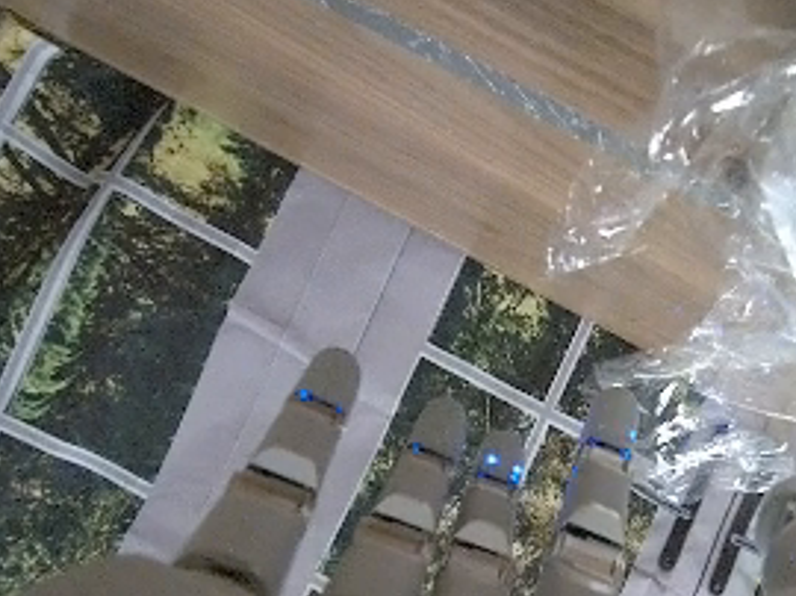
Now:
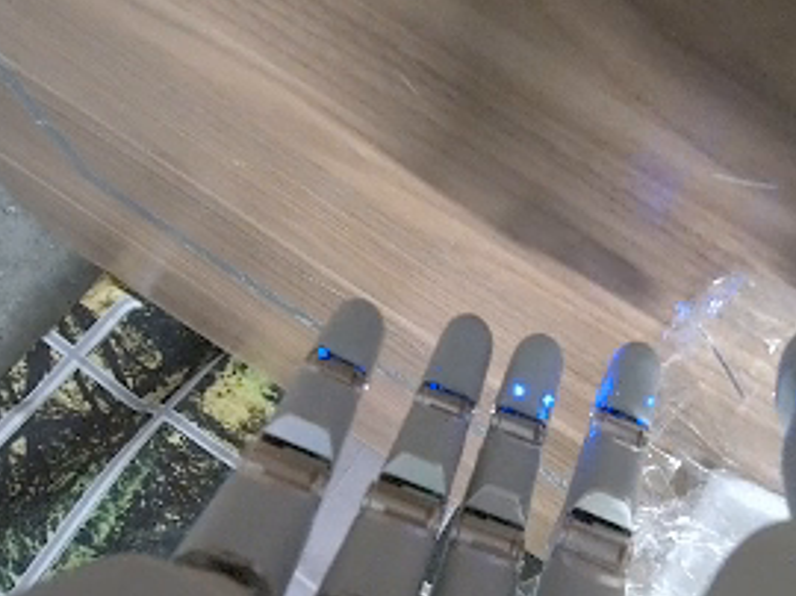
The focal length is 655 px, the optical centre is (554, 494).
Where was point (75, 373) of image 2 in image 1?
[3, 147]
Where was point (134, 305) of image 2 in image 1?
[51, 52]
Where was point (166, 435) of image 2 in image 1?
[119, 206]
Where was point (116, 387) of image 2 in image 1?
[54, 161]
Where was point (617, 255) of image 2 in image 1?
out of view
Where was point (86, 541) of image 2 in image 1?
[59, 339]
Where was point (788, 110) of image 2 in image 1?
out of view
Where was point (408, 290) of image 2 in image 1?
out of view
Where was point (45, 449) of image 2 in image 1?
out of view
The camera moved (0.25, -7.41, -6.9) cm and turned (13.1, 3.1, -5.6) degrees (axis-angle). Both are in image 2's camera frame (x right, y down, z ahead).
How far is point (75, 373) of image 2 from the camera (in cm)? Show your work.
In image 1: (3, 147)
Lens distortion: small, but non-square pixels can throw off triangulation
Depth by eye ~ 64.1 cm
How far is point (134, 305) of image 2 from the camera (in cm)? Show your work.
In image 1: (51, 52)
Lens distortion: small, but non-square pixels can throw off triangulation
Depth by eye ~ 65.6 cm
